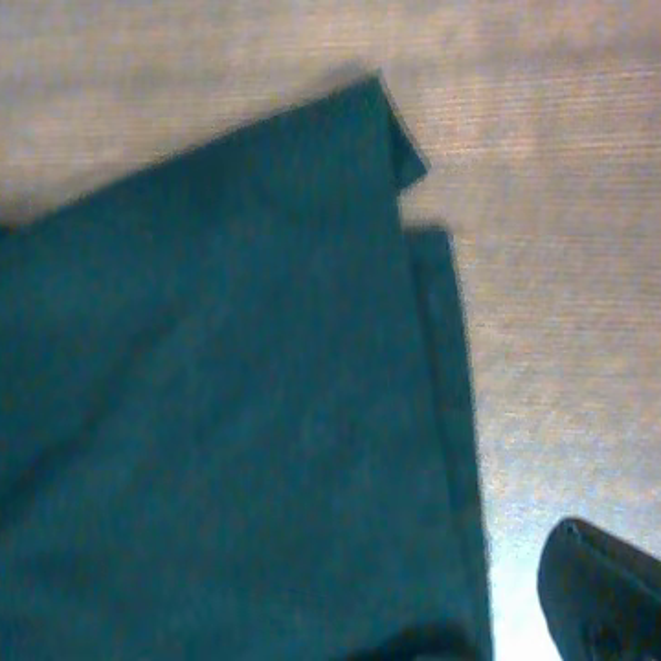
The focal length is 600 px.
Q: How far away along the pointing direction is the fabric at pixel (153,375) from the gripper fingertips?
A: 0.152 m.
Q: The fabric at pixel (153,375) sideways from the fingers: how far?
A: Left: 0.049 m.
